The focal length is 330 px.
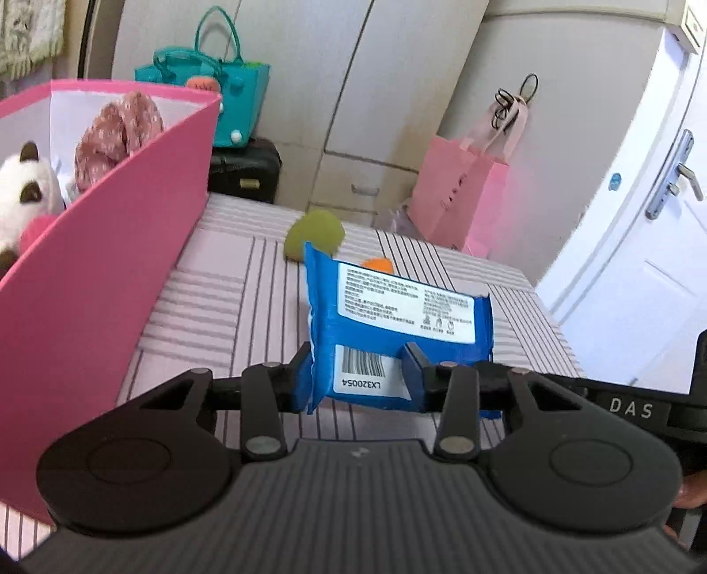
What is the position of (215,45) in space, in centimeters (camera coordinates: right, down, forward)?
(-38.7, -61.8, 67.8)

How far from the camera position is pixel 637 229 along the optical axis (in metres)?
0.501

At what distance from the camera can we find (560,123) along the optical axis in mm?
542

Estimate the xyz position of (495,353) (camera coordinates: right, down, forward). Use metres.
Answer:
(0.121, 0.071, 0.267)

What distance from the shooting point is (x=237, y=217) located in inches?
11.73

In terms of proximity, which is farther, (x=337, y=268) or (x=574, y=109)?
(x=574, y=109)

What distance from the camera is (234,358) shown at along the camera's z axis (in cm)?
18.4

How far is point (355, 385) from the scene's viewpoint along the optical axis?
142 millimetres

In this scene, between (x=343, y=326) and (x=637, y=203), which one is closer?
(x=343, y=326)

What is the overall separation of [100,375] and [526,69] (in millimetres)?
951

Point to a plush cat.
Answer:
(27, 194)

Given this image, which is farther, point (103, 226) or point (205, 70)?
point (205, 70)

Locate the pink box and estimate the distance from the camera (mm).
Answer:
[101,282], 107 mm

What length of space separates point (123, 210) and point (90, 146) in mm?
95

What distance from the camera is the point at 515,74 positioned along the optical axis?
0.687 metres

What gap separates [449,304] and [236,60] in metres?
0.864

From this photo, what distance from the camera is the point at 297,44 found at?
74.2 centimetres

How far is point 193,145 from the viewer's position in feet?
0.644

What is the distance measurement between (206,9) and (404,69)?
608 millimetres
